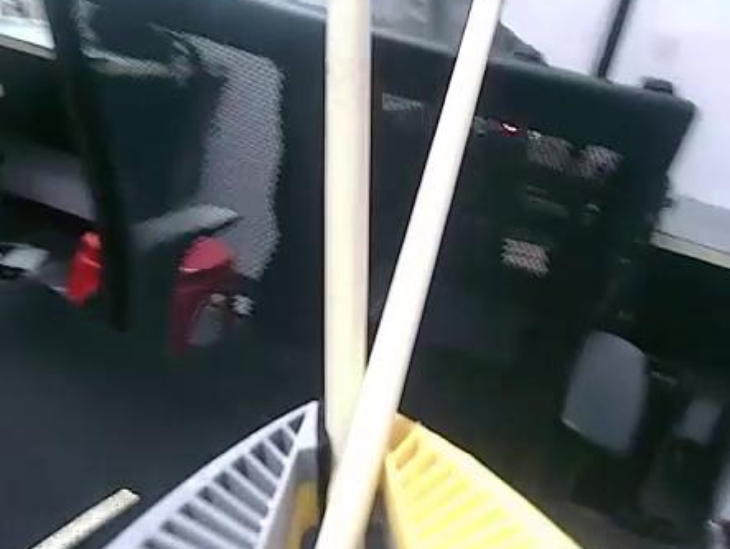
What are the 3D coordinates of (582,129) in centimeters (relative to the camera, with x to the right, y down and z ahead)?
(13.3, -8.8, 45.7)

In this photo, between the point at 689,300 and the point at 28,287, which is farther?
the point at 689,300

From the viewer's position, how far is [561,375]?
1.785 ft

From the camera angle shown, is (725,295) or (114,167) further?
(725,295)

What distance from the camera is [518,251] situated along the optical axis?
522mm

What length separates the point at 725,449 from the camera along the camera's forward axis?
1459 mm

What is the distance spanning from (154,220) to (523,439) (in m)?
0.363

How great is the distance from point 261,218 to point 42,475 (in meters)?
0.302

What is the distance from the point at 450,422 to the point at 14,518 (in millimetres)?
337

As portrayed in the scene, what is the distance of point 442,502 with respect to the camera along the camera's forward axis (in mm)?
103

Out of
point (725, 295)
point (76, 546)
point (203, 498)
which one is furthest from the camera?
point (725, 295)

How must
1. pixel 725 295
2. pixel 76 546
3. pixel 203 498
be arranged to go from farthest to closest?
pixel 725 295 → pixel 76 546 → pixel 203 498

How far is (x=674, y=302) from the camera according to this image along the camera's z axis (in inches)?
55.87

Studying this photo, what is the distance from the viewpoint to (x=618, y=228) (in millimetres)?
480

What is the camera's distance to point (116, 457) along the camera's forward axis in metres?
0.405

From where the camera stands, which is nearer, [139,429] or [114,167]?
[139,429]

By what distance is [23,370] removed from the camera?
46.2 cm

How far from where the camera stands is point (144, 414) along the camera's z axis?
446 millimetres

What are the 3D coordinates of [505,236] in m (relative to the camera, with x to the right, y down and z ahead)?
(0.098, -0.026, 0.521)

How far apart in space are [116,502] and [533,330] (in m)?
0.309

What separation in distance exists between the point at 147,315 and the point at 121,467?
0.317 m

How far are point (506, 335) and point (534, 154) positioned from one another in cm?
14.5

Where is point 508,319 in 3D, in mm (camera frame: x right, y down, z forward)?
(106, 33, 550)
